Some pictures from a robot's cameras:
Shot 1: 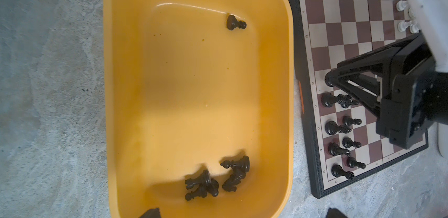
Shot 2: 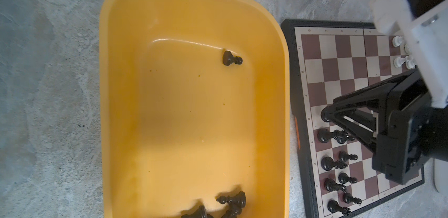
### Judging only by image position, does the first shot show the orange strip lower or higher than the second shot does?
higher

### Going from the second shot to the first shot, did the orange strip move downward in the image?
no

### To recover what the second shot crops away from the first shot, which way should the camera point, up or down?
down

